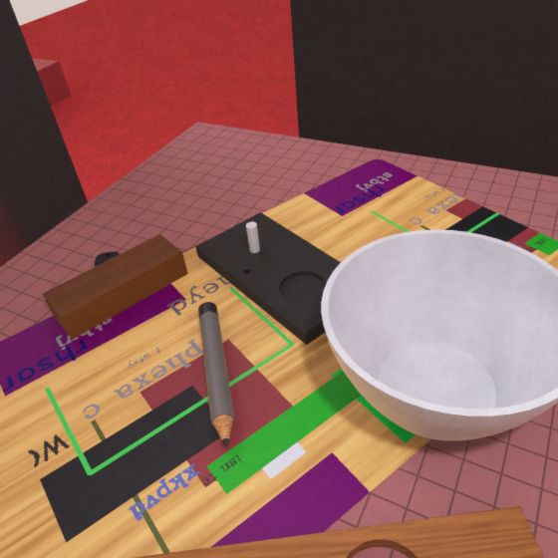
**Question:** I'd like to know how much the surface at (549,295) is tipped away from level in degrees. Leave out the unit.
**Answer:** 74

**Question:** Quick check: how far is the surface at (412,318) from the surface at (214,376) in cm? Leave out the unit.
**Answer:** 13

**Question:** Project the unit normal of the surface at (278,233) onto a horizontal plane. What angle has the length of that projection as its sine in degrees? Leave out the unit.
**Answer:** 0

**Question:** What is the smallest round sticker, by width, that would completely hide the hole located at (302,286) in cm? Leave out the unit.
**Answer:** 3

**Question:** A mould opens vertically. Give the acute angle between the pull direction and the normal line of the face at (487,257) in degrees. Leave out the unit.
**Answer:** 75

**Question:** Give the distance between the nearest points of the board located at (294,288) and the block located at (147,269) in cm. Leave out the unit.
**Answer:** 2

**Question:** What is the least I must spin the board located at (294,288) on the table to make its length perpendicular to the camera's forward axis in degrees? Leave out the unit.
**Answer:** 50

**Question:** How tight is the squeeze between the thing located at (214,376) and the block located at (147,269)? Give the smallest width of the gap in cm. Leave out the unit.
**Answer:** 5

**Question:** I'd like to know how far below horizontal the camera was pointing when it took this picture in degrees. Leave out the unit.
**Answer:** 41

